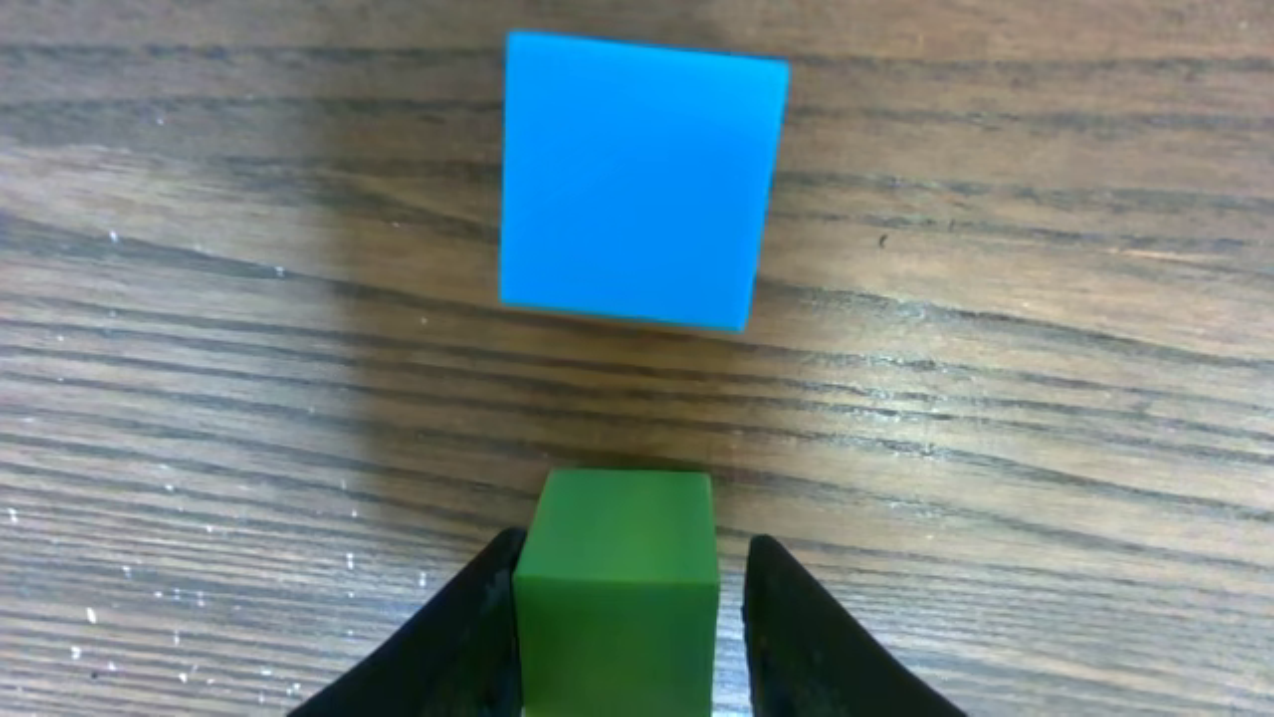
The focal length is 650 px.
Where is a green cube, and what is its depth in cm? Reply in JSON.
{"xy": [618, 580], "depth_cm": 7.8}
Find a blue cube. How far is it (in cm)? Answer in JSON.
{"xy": [643, 122], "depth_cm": 6.2}
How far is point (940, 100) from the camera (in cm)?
8.3
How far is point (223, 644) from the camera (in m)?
0.121
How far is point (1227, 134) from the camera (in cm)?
8.3
